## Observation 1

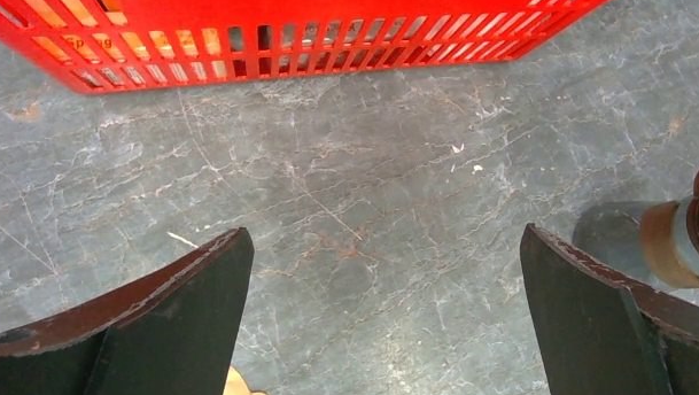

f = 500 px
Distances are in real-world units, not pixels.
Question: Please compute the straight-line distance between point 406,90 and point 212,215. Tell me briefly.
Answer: distance from point 406,90 to point 212,215 is roughly 0.194 metres

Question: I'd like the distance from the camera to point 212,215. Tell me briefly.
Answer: The camera depth at point 212,215 is 0.384 metres.

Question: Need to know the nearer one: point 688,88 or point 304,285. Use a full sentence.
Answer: Between point 688,88 and point 304,285, the one more in the foreground is point 304,285.

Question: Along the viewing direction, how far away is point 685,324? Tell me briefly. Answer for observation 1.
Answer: The distance between the lens and point 685,324 is 0.075 metres.

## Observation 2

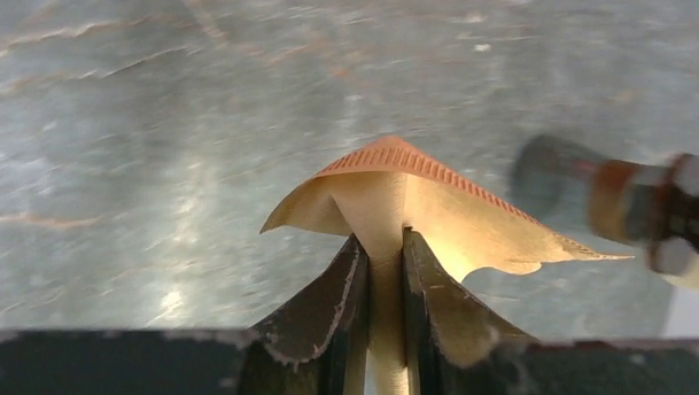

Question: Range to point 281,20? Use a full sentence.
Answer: The estimated depth of point 281,20 from the camera is 0.302 metres.

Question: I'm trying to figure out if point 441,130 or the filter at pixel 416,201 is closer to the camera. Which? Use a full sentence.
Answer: The nearer to the camera, of point 441,130 and the filter at pixel 416,201, is the filter at pixel 416,201.

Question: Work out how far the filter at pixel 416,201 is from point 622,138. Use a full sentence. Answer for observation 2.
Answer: The distance of the filter at pixel 416,201 from point 622,138 is about 0.494 metres.

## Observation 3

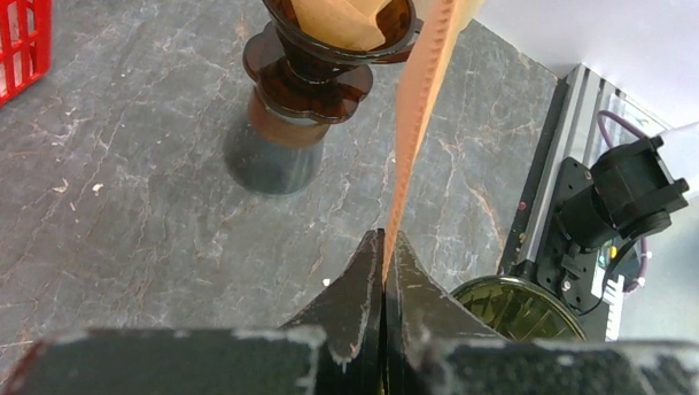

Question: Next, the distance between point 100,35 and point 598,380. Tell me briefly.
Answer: distance from point 100,35 to point 598,380 is roughly 0.544 metres

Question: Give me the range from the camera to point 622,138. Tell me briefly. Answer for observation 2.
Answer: The distance from the camera to point 622,138 is 0.531 metres.

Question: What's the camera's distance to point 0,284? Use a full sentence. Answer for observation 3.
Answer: As far as I can tell, point 0,284 is 0.368 metres from the camera.

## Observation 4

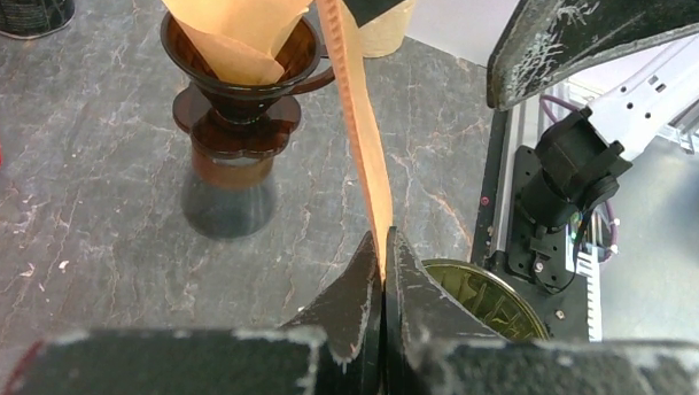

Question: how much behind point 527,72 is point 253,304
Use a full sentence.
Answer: Compared with point 527,72, point 253,304 is farther from the lens by 0.342 metres.

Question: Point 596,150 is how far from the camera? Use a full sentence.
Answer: Seen from the camera, point 596,150 lies at a depth of 0.463 metres.

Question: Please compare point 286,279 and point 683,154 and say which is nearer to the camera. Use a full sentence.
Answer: Between point 286,279 and point 683,154, the one more in the foreground is point 286,279.

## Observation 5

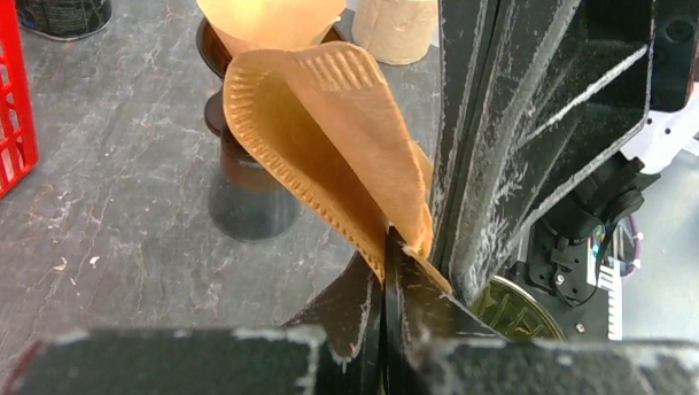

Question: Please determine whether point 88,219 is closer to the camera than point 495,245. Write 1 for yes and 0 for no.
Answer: 0

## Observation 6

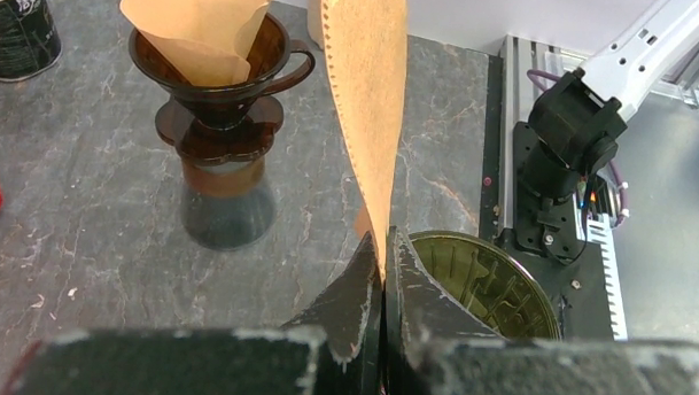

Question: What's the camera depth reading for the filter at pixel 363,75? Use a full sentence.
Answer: Looking through the camera, the filter at pixel 363,75 is about 0.105 metres away.

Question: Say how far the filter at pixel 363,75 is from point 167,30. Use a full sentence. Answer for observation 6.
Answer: distance from the filter at pixel 363,75 to point 167,30 is roughly 0.293 metres

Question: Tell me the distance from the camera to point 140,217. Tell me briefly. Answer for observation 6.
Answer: Point 140,217 sits 0.498 metres from the camera.

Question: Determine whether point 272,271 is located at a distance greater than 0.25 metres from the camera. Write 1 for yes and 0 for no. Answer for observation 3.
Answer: 1

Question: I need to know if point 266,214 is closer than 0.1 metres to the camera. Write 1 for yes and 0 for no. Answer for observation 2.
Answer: 0

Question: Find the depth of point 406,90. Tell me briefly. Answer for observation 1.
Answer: The depth of point 406,90 is 0.434 metres.

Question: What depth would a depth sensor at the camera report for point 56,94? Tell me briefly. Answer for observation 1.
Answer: Looking through the camera, point 56,94 is about 0.383 metres away.

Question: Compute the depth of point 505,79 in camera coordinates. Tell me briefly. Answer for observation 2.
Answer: Measured from the camera, point 505,79 is 0.413 metres away.

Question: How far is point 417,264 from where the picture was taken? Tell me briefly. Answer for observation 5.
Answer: The camera is separated from point 417,264 by 0.110 metres.

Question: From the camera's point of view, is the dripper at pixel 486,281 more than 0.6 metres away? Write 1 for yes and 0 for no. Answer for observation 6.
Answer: 0

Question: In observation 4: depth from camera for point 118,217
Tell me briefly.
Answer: The picture puts point 118,217 at a depth of 0.475 metres.

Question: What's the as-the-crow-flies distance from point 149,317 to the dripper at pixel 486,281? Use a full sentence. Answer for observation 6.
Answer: Taking depth into account, point 149,317 and the dripper at pixel 486,281 are 0.300 metres apart.

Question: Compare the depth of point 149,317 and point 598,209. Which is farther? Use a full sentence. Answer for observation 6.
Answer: When point 149,317 and point 598,209 are compared by camera distance, the farther is point 598,209.

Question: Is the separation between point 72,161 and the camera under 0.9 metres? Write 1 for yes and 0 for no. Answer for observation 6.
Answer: 1

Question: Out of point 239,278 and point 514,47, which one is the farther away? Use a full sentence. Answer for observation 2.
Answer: Of point 239,278 and point 514,47, the one sitting further away is point 514,47.

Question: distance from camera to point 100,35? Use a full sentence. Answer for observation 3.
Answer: Seen from the camera, point 100,35 lies at a depth of 0.483 metres.

